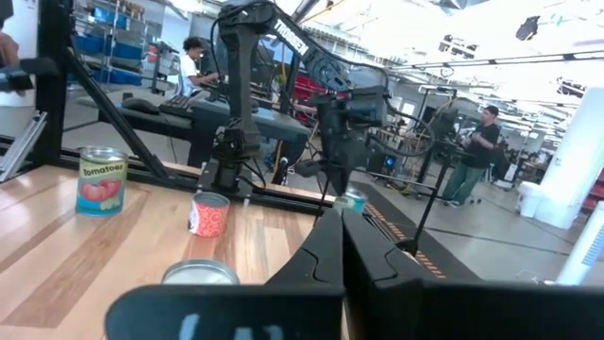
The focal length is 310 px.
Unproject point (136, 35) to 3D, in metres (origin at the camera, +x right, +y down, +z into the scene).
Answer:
(-2.312, -1.851, 4.132)

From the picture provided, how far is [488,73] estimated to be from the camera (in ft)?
14.887

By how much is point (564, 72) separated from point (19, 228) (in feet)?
18.809

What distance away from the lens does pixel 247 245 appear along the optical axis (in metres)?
0.545

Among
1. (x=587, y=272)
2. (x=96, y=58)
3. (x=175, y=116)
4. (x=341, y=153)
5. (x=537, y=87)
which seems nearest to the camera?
(x=341, y=153)

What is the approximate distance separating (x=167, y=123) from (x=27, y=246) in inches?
28.39

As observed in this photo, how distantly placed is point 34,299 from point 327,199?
63.6 centimetres

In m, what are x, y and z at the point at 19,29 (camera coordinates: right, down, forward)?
(-2.718, -1.341, 2.884)

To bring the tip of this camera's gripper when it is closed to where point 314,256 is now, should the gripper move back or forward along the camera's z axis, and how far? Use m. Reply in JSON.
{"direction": "back", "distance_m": 0.040}

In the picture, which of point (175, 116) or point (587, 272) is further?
point (587, 272)

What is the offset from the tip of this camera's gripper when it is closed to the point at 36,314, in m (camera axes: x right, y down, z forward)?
(-0.282, 0.126, 0.197)

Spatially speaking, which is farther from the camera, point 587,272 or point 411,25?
point 411,25

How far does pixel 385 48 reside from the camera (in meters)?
4.622

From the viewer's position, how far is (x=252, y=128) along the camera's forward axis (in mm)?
681

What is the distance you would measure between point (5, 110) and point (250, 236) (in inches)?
149.66

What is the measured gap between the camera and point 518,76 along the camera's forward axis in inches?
174.47

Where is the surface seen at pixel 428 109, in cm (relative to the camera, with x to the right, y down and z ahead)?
(184.5, -93.7, 459.3)

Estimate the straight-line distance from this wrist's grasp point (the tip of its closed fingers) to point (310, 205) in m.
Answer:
0.666

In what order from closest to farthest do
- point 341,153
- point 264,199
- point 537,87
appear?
point 341,153
point 264,199
point 537,87

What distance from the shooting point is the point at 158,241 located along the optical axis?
1.578 ft

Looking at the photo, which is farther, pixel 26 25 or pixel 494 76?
pixel 494 76

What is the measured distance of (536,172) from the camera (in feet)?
15.284

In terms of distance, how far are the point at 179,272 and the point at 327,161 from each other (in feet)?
1.236

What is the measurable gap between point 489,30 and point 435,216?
277.0cm

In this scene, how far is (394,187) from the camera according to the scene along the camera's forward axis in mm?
4672

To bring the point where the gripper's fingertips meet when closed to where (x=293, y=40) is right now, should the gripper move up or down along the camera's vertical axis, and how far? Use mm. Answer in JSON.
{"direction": "up", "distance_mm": 276}

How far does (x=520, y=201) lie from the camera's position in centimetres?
467.9
